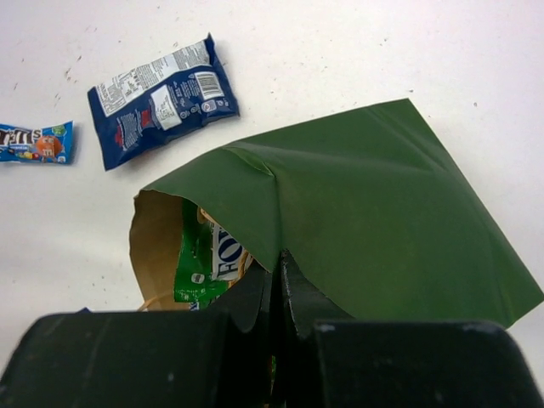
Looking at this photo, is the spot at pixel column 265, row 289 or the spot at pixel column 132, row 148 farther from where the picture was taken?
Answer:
The spot at pixel column 132, row 148
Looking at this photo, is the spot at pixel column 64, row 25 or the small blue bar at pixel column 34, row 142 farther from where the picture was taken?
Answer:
The spot at pixel column 64, row 25
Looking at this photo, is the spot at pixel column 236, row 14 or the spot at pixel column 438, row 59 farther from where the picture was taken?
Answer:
The spot at pixel column 236, row 14
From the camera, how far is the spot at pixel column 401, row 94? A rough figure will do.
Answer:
About 42 cm
